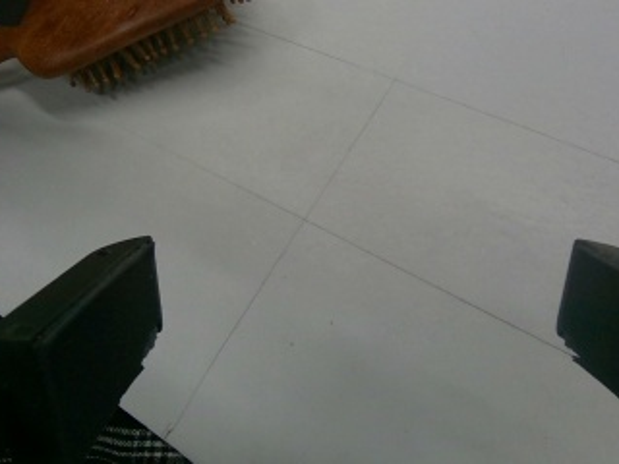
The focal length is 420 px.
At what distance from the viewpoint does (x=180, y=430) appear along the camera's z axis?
16.9cm

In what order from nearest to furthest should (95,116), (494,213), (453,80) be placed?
(494,213) → (453,80) → (95,116)

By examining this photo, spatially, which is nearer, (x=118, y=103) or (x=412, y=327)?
(x=412, y=327)

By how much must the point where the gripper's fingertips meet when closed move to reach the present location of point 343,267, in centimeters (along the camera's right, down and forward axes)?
(0.4, 1.0, 7.5)

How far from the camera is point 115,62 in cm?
22.7

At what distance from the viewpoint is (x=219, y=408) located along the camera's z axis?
0.170 m

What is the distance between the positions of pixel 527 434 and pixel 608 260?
0.342ft

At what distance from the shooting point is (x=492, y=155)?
0.200 metres

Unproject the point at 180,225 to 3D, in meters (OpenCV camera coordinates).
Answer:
(-0.062, -0.003, 0.206)

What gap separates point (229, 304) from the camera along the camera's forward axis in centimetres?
18.7

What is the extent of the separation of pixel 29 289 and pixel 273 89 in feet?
0.516

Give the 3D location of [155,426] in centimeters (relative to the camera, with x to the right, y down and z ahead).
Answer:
(-6.2, 7.9, 17.1)

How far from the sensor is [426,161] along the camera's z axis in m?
0.203

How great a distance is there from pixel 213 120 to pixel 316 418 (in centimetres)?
15.7

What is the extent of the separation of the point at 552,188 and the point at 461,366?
93 millimetres

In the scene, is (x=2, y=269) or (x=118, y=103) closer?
(x=2, y=269)

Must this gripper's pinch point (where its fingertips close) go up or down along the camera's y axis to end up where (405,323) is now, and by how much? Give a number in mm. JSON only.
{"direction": "down", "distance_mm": 32}

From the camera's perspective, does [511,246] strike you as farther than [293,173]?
No

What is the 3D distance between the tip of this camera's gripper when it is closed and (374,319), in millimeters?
74

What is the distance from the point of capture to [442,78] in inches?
8.68

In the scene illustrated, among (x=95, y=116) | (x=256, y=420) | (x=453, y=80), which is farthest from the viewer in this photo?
(x=95, y=116)

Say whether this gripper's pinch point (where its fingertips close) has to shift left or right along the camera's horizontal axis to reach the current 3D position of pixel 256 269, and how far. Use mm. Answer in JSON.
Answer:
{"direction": "left", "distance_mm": 35}

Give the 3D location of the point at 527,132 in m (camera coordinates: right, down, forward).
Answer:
(0.107, -0.049, 0.203)

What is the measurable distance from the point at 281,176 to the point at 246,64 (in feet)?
0.255

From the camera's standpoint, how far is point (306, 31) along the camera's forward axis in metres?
0.244

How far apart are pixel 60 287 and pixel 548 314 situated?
0.173 m

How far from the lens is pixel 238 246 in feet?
0.647
